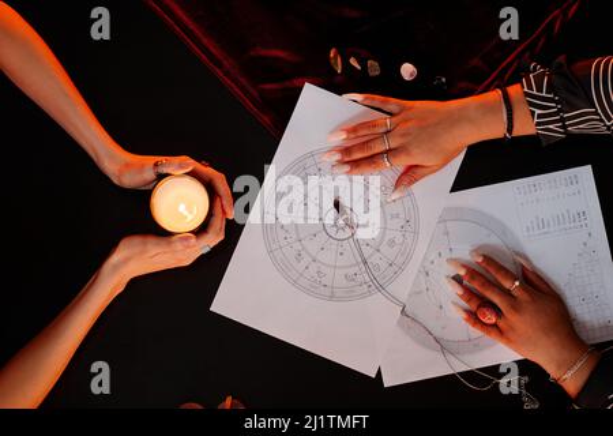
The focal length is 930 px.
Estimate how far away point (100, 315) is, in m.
1.121
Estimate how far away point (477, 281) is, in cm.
112.3
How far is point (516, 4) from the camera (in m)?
1.143
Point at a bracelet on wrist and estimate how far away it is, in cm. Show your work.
Location: (574, 367)
Endpoints: (553, 382), (594, 349)
Apparent size = √((594 − 553)² + (382 − 349)²) = 53 px
Actual size ≈ 6.2 cm
Depth = focal length × actual size ÷ apparent size = 930 × 6.2 ÷ 53 = 108.8 cm
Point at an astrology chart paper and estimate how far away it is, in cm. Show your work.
Location: (328, 256)
Endpoints: (312, 352), (358, 106)
Apparent size = √((358 − 312)² + (352 − 106)²) = 250 px
Actual size ≈ 30.2 cm
Depth = focal length × actual size ÷ apparent size = 930 × 30.2 ÷ 250 = 112.3 cm
